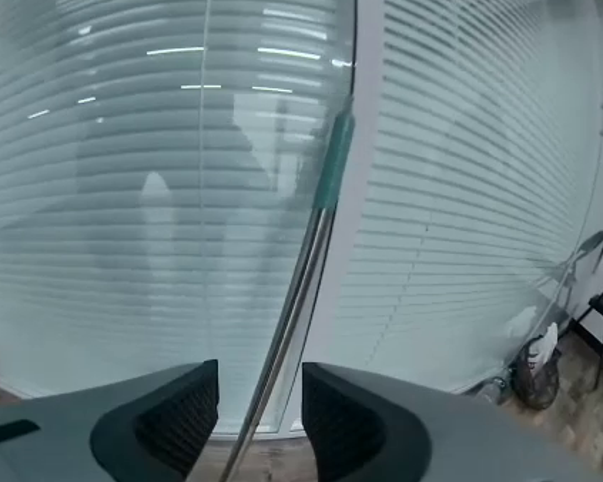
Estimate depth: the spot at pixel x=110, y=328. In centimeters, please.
Approximately 25 cm.

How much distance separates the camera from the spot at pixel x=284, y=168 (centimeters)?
Approximately 23 cm.

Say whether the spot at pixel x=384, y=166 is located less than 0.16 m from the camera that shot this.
No.

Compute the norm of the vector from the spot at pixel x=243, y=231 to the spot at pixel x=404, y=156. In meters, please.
Approximately 0.21 m.

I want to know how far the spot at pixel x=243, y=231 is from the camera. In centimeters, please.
Approximately 24 cm.

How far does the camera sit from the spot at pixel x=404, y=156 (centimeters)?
Approximately 25 cm.

